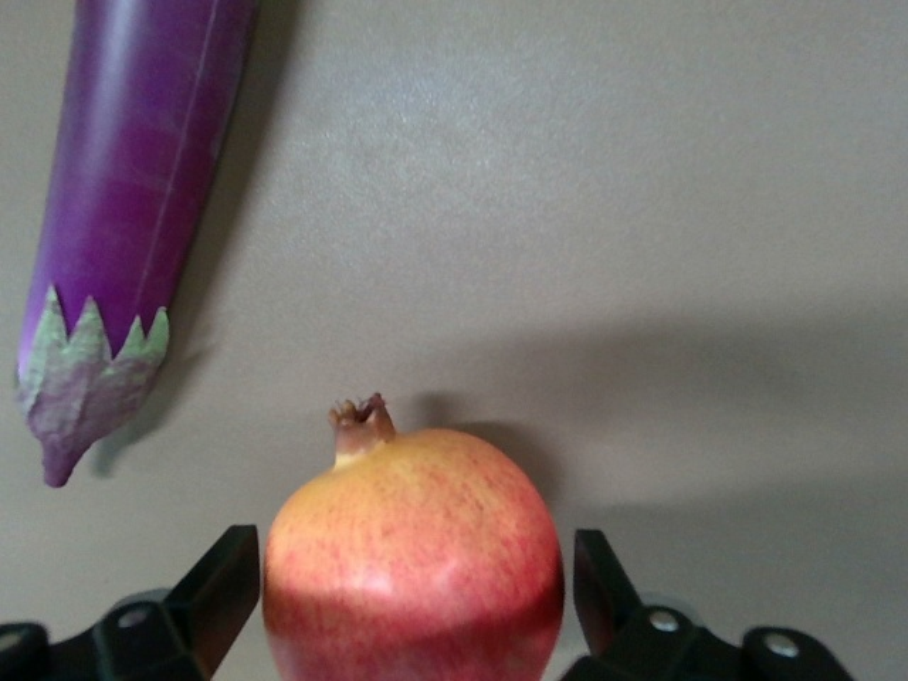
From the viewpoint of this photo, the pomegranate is 11.1 centimeters away.
